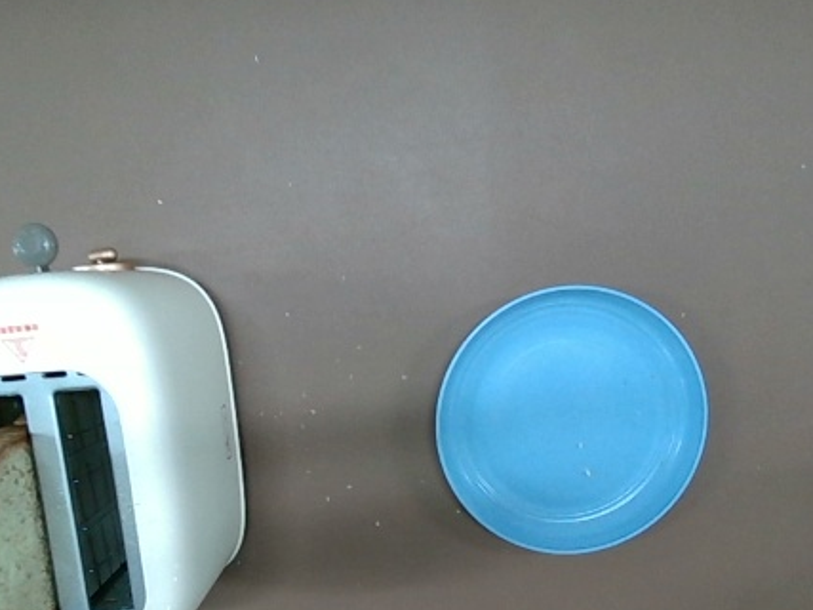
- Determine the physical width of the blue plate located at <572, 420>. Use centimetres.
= 20.0
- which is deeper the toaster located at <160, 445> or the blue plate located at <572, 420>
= blue plate
